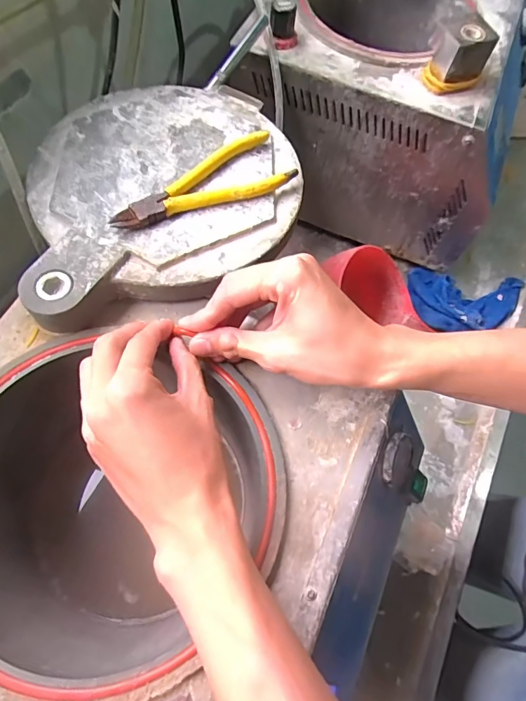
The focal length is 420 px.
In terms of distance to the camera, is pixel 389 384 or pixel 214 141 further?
pixel 214 141

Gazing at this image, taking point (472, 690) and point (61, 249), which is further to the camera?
point (472, 690)

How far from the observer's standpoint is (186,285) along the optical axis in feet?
1.029

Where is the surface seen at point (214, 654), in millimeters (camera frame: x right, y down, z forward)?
(-23, 144, 200)

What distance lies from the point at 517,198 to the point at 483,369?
61.1cm

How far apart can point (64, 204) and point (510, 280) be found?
616 mm

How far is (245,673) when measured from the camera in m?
0.192

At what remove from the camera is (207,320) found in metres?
0.279

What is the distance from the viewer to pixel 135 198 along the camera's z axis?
33.6 centimetres

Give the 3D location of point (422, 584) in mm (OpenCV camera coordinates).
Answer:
(179, 263, 475)

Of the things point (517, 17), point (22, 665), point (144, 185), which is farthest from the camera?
point (517, 17)

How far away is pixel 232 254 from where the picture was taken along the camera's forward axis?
1.075 ft

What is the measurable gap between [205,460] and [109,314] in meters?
0.155

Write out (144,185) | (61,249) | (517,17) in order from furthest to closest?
(517,17), (144,185), (61,249)

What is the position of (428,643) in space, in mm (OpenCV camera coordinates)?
(175, 310, 448)

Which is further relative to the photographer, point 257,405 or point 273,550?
point 257,405

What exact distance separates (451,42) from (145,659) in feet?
1.880

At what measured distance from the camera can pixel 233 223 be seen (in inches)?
13.07

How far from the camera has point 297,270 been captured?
25.4 cm

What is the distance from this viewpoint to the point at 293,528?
27.5 cm

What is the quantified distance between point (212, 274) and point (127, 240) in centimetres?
6.8

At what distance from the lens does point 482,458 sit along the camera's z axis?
21.09 inches

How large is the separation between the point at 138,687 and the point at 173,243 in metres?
0.277
